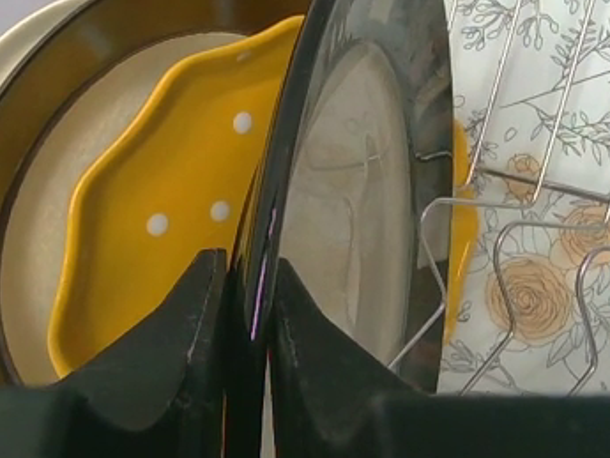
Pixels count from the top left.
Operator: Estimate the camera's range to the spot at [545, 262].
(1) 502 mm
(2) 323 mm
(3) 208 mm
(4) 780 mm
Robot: 2
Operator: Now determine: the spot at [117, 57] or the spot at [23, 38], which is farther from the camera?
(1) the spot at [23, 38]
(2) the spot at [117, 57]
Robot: 1
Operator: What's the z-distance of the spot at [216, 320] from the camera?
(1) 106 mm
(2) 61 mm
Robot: 1
